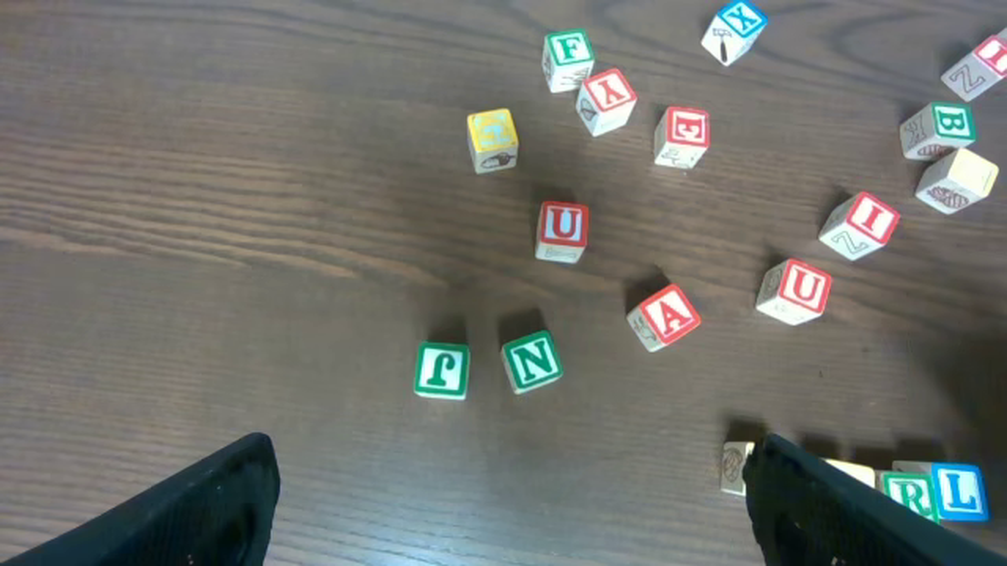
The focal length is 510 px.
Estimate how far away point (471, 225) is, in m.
0.361
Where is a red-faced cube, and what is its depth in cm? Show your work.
Pixel: (663, 319)
Edges: (637, 336), (688, 302)
Size in the image = √((688 − 637)² + (336 − 302)²) = 61 px
Physical size ≈ 3.9 cm
Depth = focal length × physical size / size in the image = 510 × 3.9 / 61 = 32.6 cm
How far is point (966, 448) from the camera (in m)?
0.331
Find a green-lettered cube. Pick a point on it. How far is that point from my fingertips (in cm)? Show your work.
Where the fingertips would meet: pixel (501, 464), depth ≈ 9.5 cm
Green-lettered cube: pixel (442, 362), depth ≈ 30.2 cm
Forward = object depth − fingertip depth = 30.2 − 9.5 = 20.7 cm
Right of the fingertips ≈ -3.7 cm
Down from the fingertips ≈ 1.3 cm
Straight-line distance = √(forward² + right² + down²) = √(20.7² + (-3.7)² + 1.3²) = 21.1 cm
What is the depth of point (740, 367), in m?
0.340
